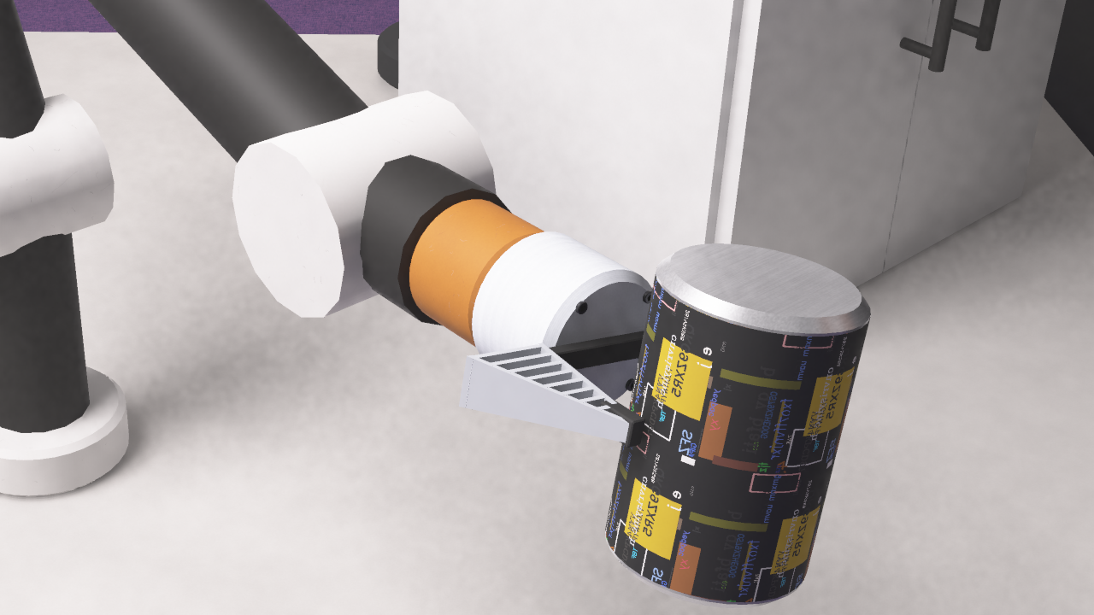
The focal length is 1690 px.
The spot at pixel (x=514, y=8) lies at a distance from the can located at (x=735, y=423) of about 27.7 inches.
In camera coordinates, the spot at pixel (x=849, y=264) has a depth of 50.4 inches.
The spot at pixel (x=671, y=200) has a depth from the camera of 45.7 inches.
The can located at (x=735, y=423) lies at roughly 21.9 inches from the camera.
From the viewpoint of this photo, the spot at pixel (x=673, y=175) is 45.3 inches away.
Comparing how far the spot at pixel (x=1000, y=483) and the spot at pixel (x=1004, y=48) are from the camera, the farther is the spot at pixel (x=1004, y=48).
